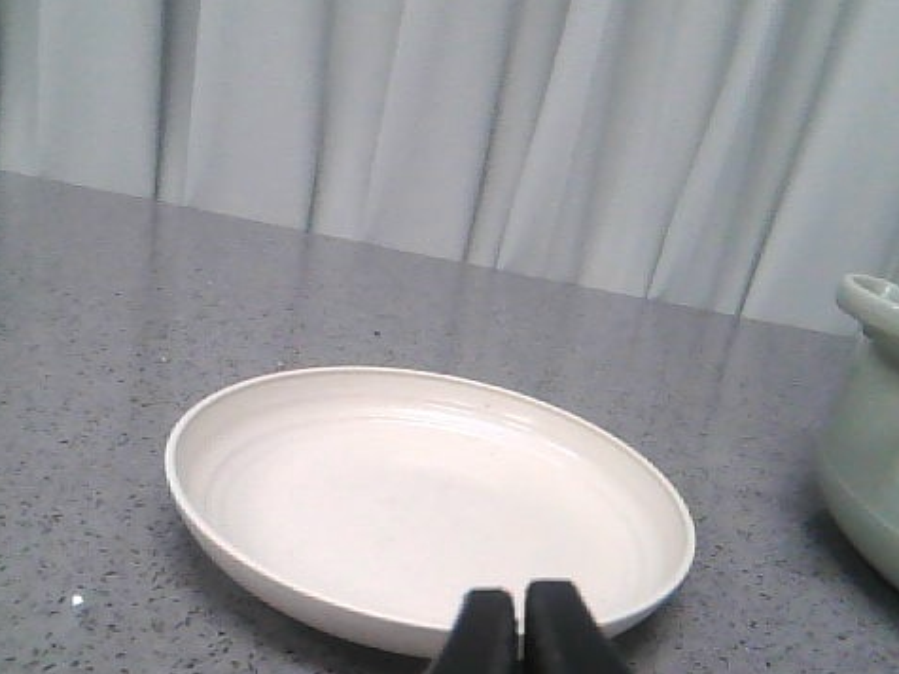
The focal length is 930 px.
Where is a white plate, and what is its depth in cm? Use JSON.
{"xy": [424, 493], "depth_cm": 37.9}
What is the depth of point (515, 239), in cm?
77.7
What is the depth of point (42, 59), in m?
0.706
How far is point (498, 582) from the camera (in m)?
0.331
